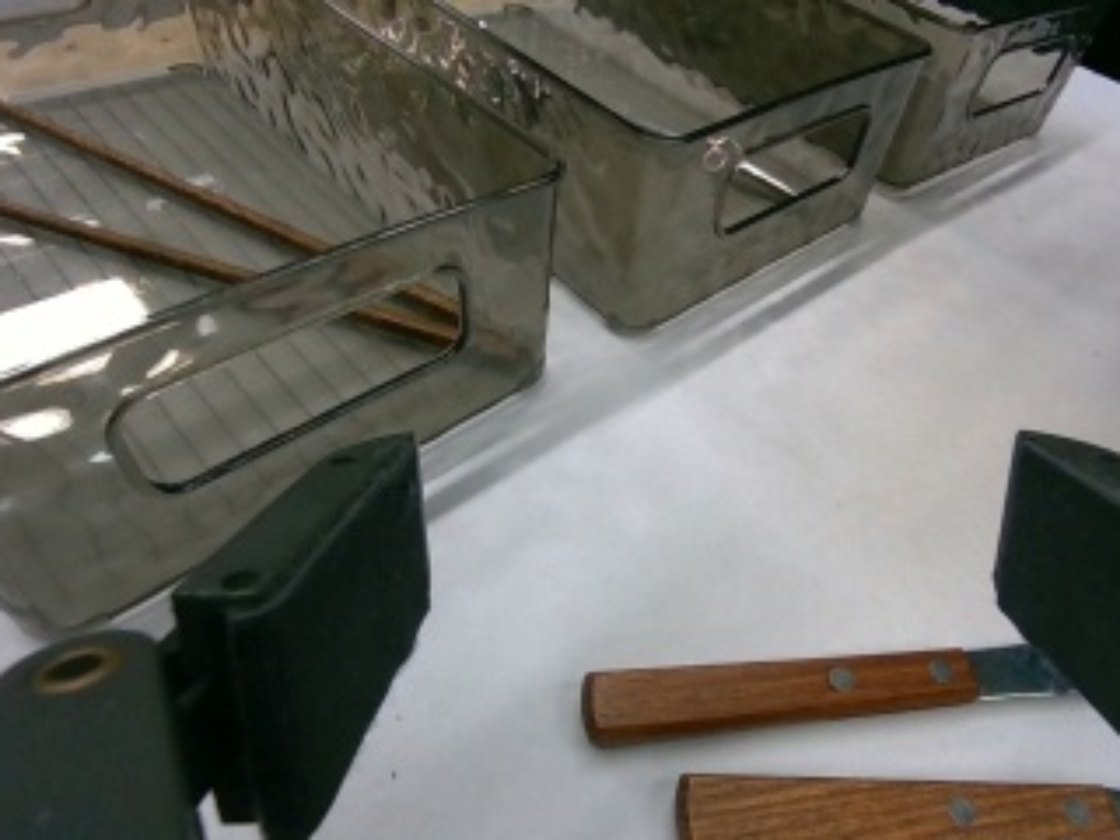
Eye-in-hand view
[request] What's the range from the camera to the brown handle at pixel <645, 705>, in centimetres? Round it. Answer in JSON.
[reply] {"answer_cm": 17}
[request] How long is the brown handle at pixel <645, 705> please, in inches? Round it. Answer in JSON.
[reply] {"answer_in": 4}
